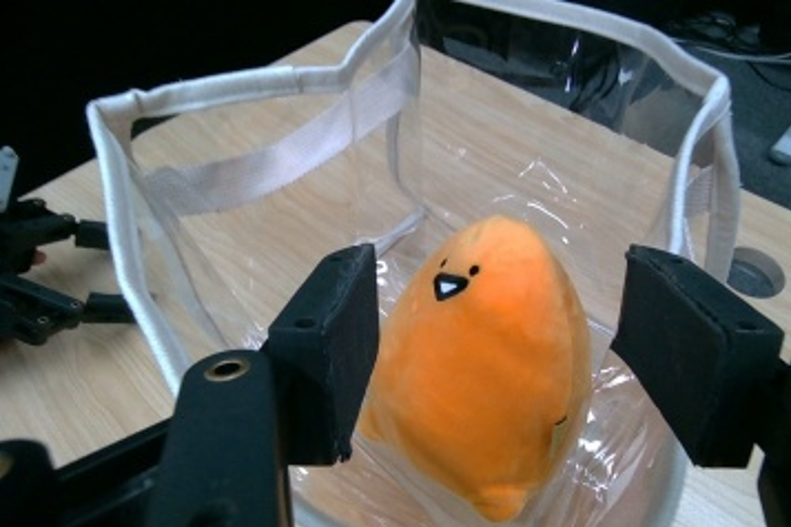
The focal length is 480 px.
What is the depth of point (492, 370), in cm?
21.0
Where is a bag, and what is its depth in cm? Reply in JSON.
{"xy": [309, 198], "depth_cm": 43.2}
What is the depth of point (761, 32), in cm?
166.9
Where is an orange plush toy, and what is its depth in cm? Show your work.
Position in the image: (479, 390)
Edge pixels: (419, 469), (559, 264)
Apparent size = sqrt((559 - 419)^2 + (469 - 264)^2) = 248 px
Physical size ≈ 11.8 cm
Depth = focal length * physical size / apparent size = 480 * 11.8 / 248 = 22.8 cm
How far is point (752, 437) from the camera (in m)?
0.077
